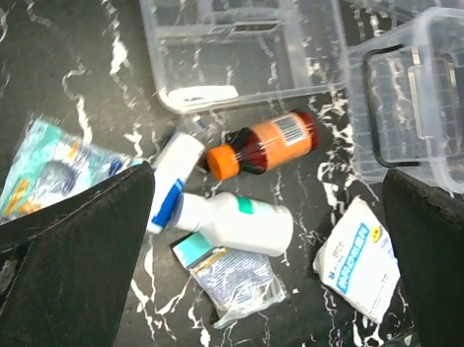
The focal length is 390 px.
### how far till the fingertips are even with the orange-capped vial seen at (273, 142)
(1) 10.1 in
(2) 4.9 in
2

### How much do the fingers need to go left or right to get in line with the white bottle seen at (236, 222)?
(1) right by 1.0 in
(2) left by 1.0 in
2

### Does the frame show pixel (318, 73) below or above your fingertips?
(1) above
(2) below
1

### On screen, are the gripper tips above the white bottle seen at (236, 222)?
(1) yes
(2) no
1

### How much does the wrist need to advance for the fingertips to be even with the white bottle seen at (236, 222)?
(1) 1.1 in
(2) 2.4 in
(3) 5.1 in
2

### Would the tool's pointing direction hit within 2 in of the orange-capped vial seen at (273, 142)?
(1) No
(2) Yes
1

